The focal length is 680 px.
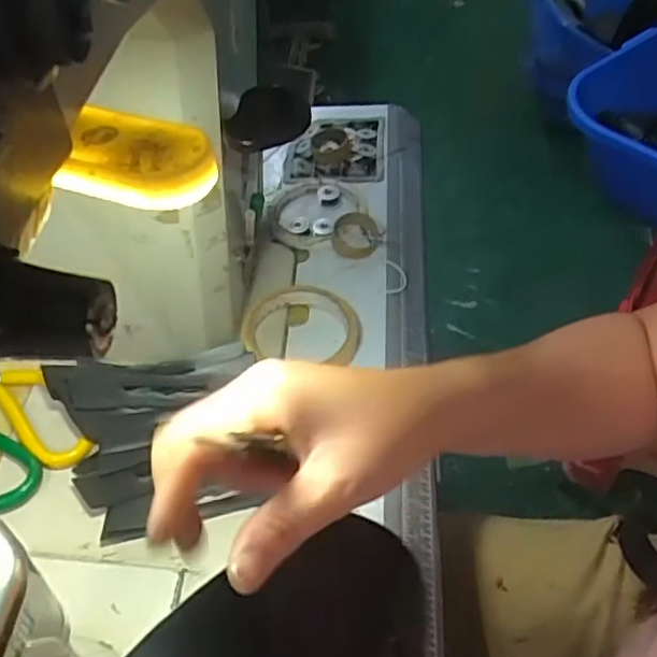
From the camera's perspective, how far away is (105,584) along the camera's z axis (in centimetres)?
39.8

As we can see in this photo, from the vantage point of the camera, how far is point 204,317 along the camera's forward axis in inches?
18.97

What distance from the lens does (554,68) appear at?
1.566 meters

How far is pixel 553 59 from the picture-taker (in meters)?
1.555

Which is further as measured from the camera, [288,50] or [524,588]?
[288,50]

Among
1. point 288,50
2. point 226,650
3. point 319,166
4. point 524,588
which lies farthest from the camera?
point 288,50

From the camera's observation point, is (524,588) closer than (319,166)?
Yes

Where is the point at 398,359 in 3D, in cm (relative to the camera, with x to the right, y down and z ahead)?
(5.6, 2.5, 53.8)

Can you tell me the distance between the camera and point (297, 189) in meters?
0.658

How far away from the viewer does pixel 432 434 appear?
10.68 inches

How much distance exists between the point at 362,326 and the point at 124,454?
20.5 cm

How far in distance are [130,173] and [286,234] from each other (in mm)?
410

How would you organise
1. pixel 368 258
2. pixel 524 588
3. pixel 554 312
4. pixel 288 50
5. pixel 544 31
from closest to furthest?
pixel 524 588
pixel 368 258
pixel 544 31
pixel 554 312
pixel 288 50

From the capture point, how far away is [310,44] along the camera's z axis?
6.866ft

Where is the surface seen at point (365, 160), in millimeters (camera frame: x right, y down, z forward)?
(37, -170, 683)

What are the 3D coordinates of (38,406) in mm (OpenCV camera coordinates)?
(-205, 55, 477)

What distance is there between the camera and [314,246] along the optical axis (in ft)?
1.963

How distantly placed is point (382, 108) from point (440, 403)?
52.8 centimetres

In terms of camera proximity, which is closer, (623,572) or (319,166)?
(623,572)

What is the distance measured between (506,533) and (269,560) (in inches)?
15.41

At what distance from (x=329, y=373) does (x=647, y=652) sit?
0.291m

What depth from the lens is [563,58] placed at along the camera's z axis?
1574 mm

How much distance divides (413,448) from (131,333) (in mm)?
283
